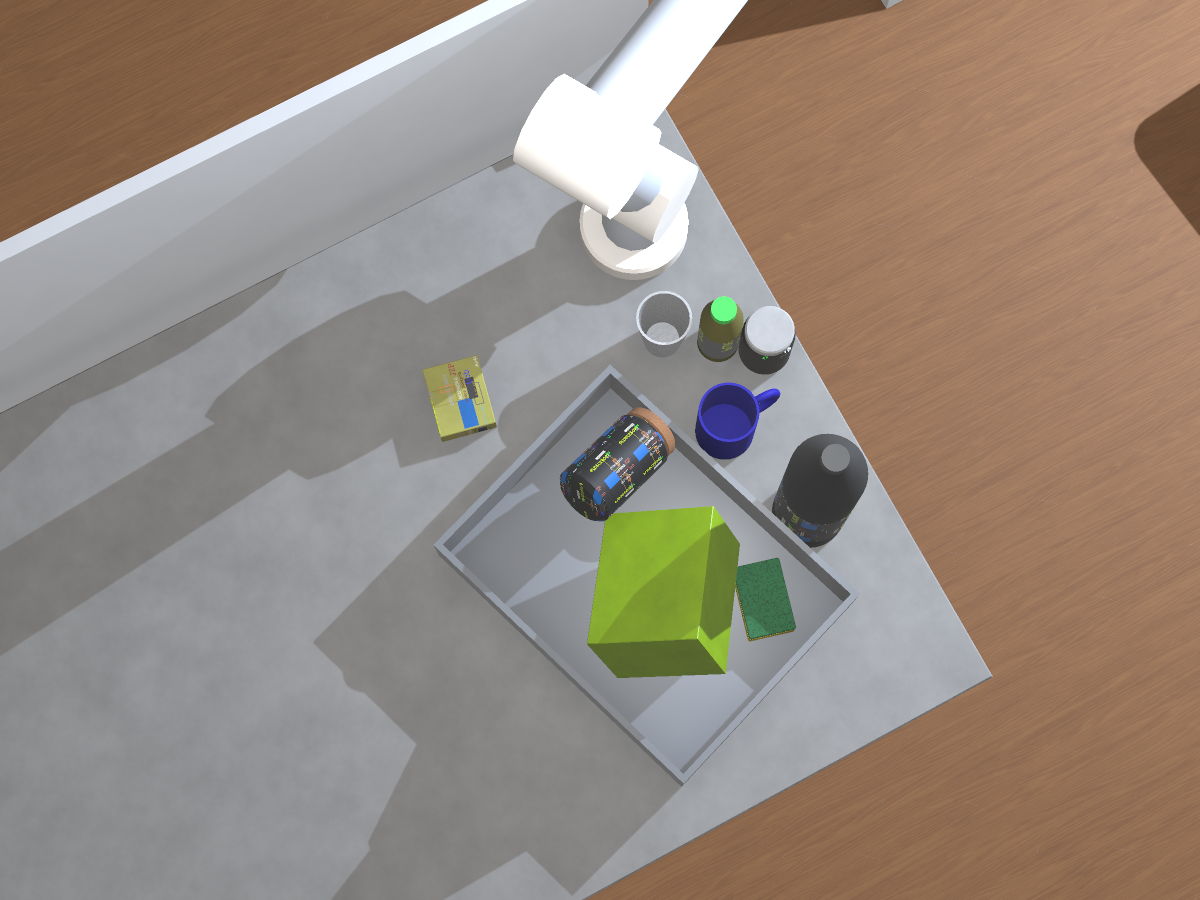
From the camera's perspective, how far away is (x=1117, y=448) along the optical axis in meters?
3.422

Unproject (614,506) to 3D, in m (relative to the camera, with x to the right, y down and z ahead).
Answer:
(0.017, 0.065, 2.320)

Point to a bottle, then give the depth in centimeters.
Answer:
[720,329], 236.9 centimeters

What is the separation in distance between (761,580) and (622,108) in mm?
655

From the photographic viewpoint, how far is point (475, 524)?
7.973 feet

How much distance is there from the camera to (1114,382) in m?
3.446

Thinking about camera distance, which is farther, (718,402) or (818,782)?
(818,782)

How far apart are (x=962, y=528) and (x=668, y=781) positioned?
1.177 meters

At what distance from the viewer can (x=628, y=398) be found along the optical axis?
2439 millimetres

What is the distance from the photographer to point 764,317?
7.856ft

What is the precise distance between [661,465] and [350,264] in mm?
479

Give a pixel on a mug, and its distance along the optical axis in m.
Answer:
(730, 419), 2.463 m

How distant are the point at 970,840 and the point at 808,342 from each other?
87.4cm

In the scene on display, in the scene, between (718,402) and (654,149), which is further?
(718,402)

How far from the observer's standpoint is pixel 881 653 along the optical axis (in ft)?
7.889

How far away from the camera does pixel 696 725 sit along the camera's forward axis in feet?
7.824

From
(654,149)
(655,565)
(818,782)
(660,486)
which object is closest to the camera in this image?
(654,149)

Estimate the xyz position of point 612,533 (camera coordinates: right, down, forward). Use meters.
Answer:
(0.014, 0.097, 2.338)

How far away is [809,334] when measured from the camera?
3.468 metres
